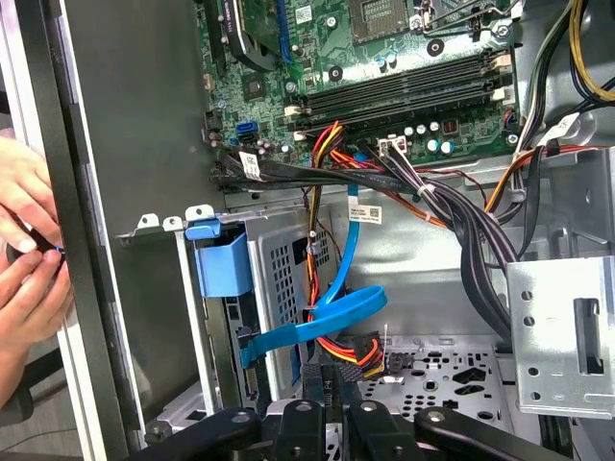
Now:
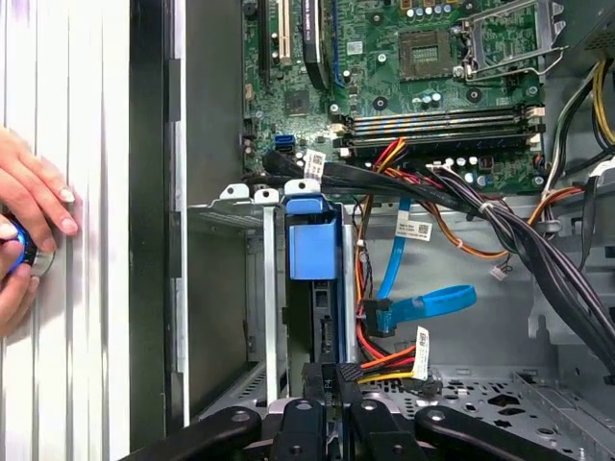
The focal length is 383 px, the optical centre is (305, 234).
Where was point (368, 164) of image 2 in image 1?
hidden
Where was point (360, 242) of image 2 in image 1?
[311, 233]
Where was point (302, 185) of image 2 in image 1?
[199, 211]
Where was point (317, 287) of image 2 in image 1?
[229, 302]
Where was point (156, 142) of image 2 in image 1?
[71, 188]
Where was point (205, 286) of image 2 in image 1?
[172, 288]
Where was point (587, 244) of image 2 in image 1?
[531, 225]
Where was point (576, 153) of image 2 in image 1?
[561, 98]
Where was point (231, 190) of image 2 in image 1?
[145, 220]
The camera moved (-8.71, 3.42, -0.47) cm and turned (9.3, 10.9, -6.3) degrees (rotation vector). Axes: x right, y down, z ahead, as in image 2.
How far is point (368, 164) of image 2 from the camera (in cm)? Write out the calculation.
Same point in image 1: hidden, so can't triangulate
Estimated depth: about 30.9 cm
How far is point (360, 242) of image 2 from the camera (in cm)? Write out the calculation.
Same point in image 1: (311, 233)
Lens distortion: small
With the camera's turn undone = (311, 233) rotated by (-9.3, -10.9, 6.3) degrees = (234, 293)
Parallax in x = 234 - 360 = -126 px
Pixels from centre = 234 - 305 = -71 px
Depth = (focal length * move right - pixels from centre * move ahead) / parallax = (383 * (-8.71) - (-71) * (-0.47)) / (-126) = (-3335.93 - 33.37) / (-126) = -3369.3 / (-126) = 26.7 cm
